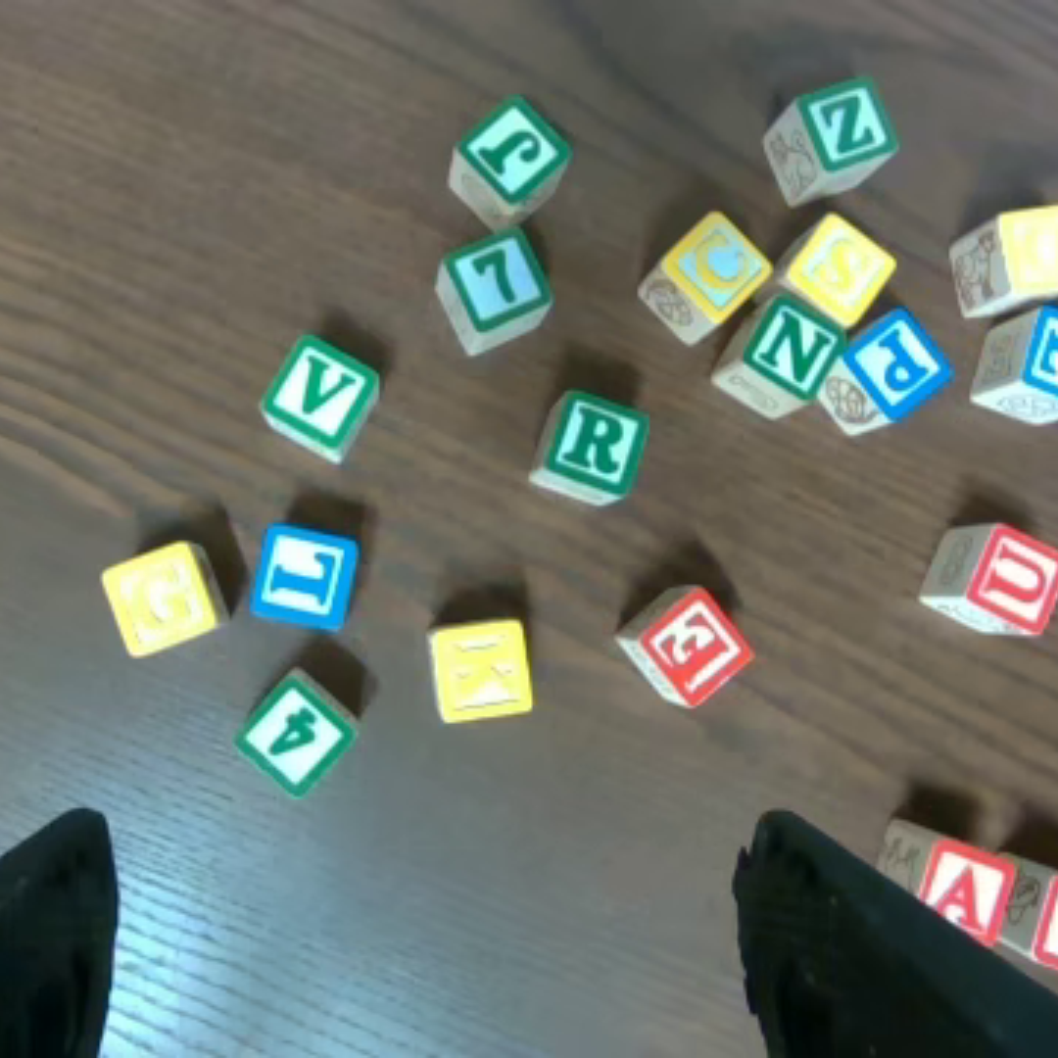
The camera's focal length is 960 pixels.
Q1. How about the yellow cube @ (x=483, y=674), does it exceed 60 millimeters across? True or false?
A1. False

Q2. Am I right that the animal-picture cube @ (x=712, y=274) is wider than 93 millimeters? True or false?
A2. False

